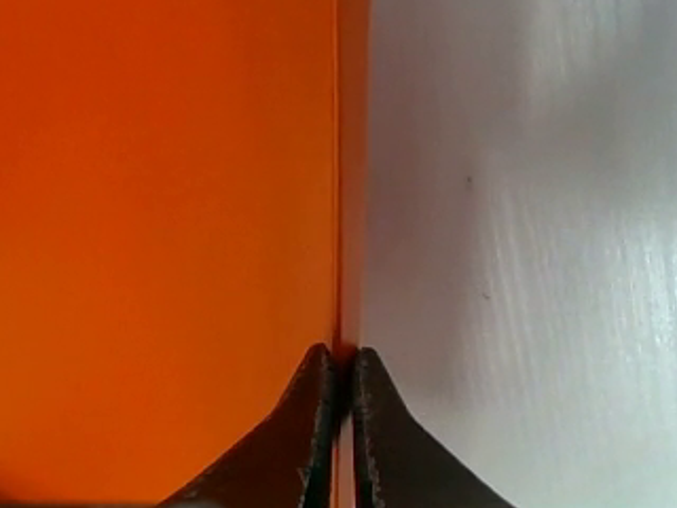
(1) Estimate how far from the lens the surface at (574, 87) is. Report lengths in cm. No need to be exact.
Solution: 17cm.
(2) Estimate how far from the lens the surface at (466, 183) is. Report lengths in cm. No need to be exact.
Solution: 19cm.
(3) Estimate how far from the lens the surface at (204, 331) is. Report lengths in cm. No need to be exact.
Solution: 19cm.
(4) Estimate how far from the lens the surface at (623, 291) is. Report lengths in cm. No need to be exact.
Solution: 19cm.
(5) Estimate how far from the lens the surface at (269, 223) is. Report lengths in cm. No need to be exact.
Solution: 17cm.
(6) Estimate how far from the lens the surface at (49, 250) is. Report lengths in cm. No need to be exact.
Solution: 20cm.
